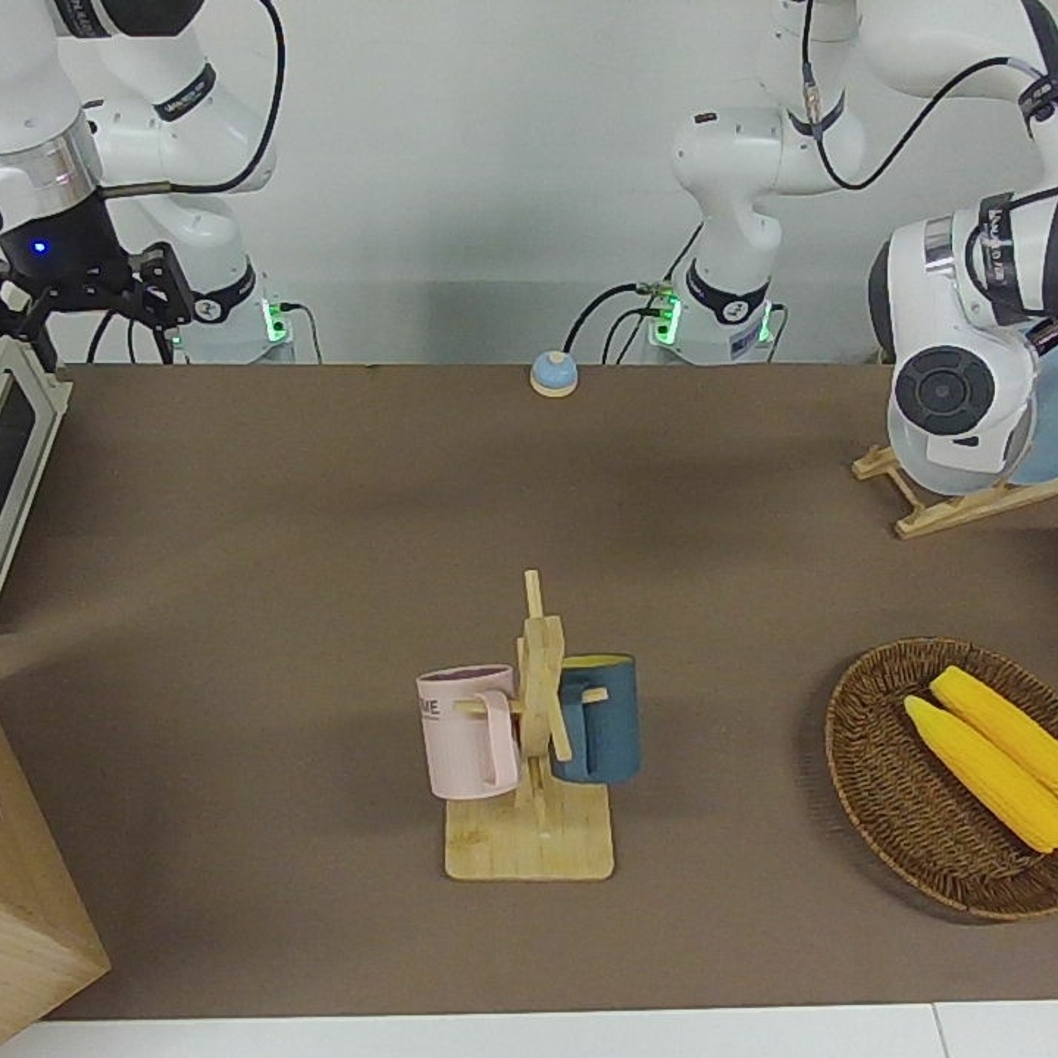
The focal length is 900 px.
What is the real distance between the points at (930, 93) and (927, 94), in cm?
0.6
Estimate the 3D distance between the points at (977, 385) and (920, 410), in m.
0.043
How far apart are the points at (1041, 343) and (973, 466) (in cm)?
14.9
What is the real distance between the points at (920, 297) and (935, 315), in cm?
2.1
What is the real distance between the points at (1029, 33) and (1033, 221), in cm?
16.0
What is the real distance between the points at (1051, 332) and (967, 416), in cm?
26.3
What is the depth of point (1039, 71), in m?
0.685
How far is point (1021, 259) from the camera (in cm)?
66.3
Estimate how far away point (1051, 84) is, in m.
0.679
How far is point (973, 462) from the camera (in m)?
0.825
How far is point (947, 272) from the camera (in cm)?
69.5
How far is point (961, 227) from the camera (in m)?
0.694
